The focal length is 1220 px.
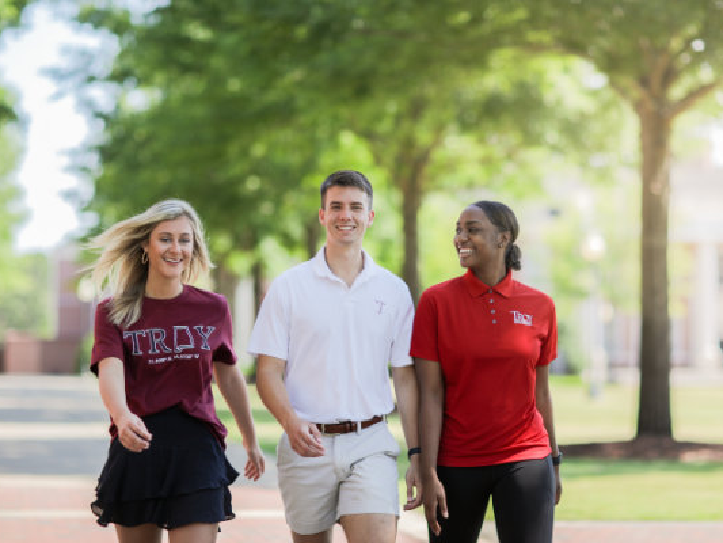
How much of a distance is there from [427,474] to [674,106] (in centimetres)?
1391

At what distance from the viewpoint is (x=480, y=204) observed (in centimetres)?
493

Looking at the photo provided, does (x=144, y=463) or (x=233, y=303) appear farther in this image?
(x=233, y=303)

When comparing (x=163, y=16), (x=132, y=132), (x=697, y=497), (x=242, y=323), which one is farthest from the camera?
(x=242, y=323)

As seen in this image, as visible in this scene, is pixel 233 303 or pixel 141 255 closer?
pixel 141 255

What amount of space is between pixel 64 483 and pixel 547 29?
28.7ft

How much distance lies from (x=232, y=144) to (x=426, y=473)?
743 inches

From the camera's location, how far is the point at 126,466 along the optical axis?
4864mm

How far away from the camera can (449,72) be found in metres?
18.7

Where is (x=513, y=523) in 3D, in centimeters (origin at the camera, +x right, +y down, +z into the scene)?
(60, 100, 483)

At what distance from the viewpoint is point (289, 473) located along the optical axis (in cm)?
500

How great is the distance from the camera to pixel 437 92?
1999 centimetres

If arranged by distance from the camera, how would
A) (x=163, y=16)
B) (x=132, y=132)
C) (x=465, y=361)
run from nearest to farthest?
(x=465, y=361) → (x=163, y=16) → (x=132, y=132)

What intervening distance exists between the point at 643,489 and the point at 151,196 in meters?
20.0

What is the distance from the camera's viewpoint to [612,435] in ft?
67.3

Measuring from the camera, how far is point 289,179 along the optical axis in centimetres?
2831

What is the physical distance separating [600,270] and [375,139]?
36.4 m

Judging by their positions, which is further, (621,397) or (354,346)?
(621,397)

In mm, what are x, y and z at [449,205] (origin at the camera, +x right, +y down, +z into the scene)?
(4432, -3307, 61354)

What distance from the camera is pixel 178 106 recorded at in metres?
26.6

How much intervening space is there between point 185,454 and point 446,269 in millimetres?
58060

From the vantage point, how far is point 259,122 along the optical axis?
2174cm

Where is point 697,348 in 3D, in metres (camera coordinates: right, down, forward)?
(21.51, 4.90, 77.96)
